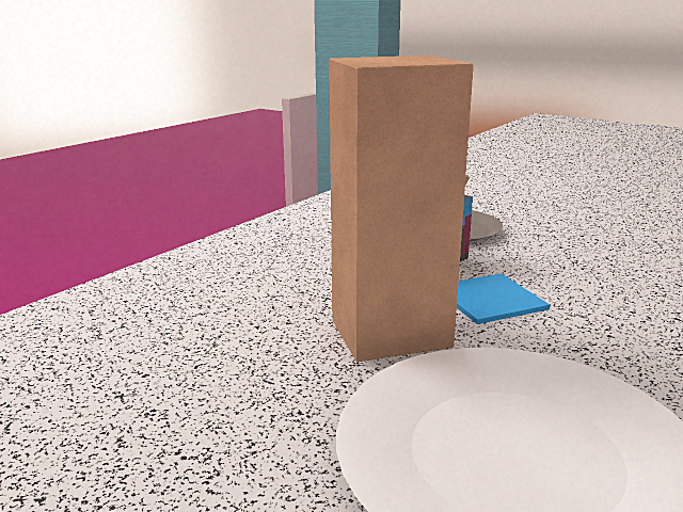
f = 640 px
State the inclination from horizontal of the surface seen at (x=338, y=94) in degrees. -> 90 deg.
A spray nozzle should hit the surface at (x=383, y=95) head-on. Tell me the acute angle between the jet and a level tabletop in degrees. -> 0 deg.
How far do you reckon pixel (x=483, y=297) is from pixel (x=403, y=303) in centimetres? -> 15.2 centimetres.
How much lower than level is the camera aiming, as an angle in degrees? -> 22 deg.
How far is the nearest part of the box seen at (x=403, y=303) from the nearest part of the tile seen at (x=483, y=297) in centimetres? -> 3.6 centimetres.
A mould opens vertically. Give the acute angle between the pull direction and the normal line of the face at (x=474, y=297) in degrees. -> 0 deg.
